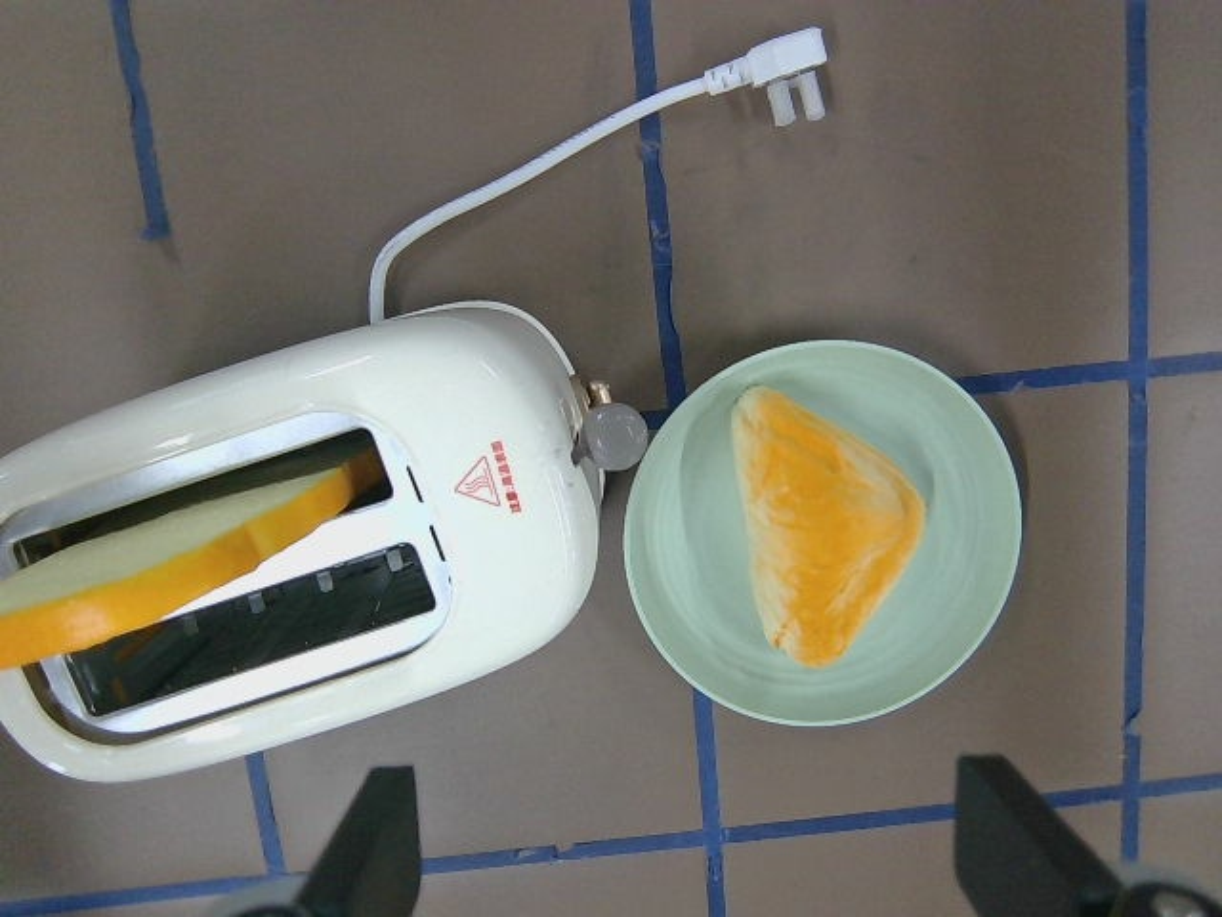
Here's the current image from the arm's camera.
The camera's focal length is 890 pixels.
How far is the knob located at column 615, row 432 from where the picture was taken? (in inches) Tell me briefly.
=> The range from the camera to the knob located at column 615, row 432 is 12.2 in.
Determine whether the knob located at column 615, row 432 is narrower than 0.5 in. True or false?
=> false
